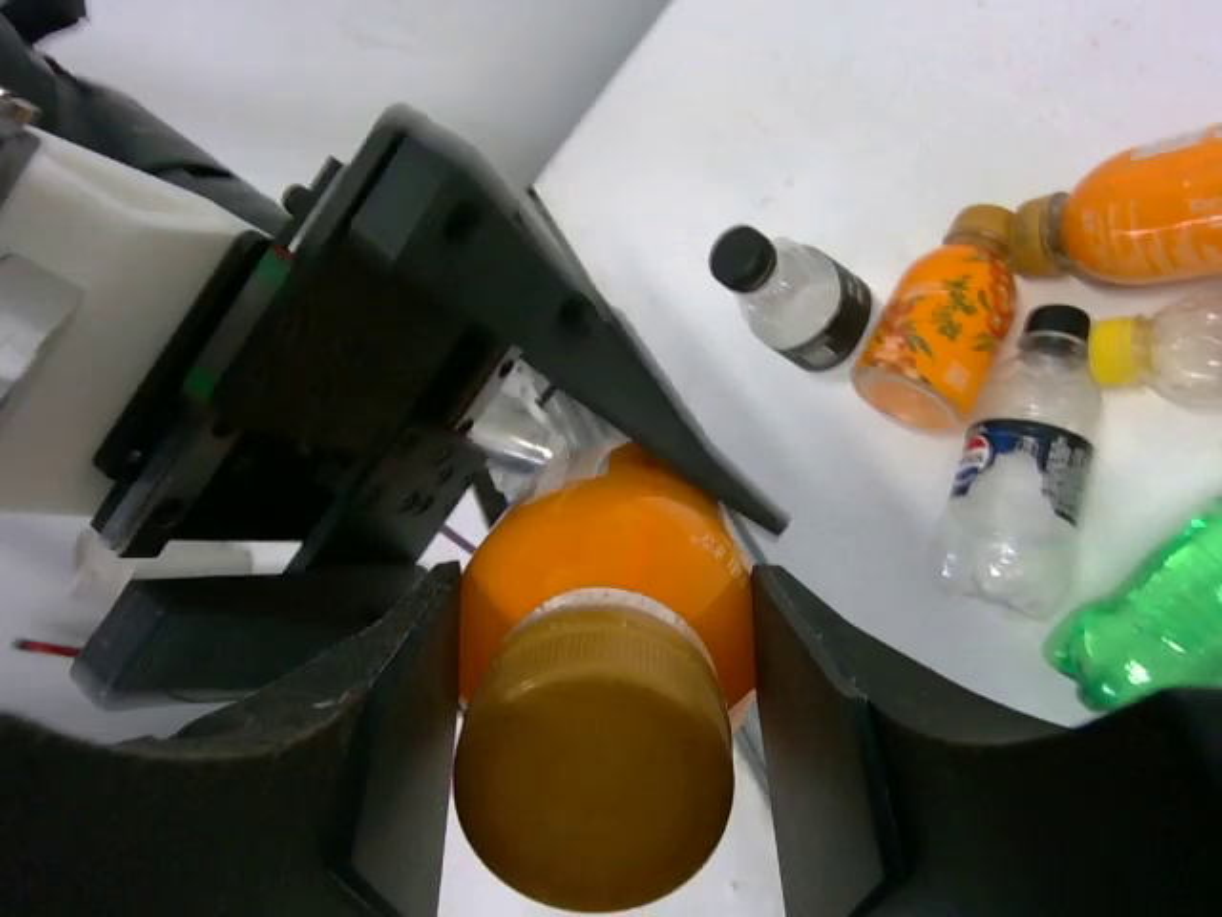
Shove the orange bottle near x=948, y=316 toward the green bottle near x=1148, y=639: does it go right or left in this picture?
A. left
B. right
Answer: B
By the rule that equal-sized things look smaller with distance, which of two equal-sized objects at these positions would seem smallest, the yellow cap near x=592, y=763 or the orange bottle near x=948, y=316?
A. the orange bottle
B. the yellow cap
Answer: A
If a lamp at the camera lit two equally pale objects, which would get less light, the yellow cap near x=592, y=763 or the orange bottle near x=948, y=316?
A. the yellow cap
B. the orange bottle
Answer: B
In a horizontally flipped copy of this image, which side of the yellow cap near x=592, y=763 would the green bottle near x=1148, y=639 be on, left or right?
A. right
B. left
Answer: B
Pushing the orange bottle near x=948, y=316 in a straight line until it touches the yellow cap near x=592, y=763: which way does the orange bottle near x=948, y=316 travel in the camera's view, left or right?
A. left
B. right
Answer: A
